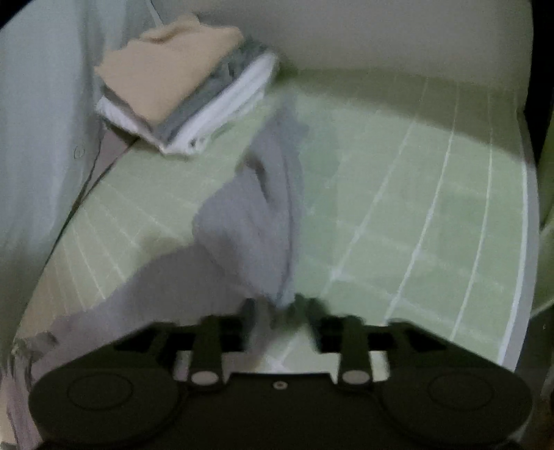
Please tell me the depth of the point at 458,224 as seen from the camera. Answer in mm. The point at 458,224 is at a depth of 161mm.
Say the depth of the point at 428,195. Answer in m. The estimated depth of the point at 428,195 from the camera is 0.182m.
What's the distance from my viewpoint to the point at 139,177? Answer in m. The point at 139,177 sits 0.379m from the camera.
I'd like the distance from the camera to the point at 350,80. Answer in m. The depth of the point at 350,80 is 0.327m.
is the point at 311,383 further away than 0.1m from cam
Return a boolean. False
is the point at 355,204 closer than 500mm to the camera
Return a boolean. True
